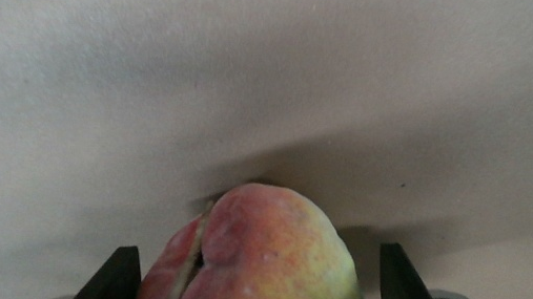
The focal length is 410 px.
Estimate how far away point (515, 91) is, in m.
0.13
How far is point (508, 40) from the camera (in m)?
0.13
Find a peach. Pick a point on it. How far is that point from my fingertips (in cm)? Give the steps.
Where the fingertips would meet: pixel (260, 253), depth: about 16.4 cm
Peach: pixel (267, 286), depth: about 11.0 cm
Forward = object depth - fingertip depth = 11.0 - 16.4 = -5.4 cm
Right of the fingertips: about 0.5 cm
Down from the fingertips: about -1.0 cm
Straight-line distance = sqrt(forward^2 + right^2 + down^2) = sqrt((-5.4)^2 + 0.5^2 + (-1.0)^2) = 5.5 cm
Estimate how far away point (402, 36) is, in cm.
13.0
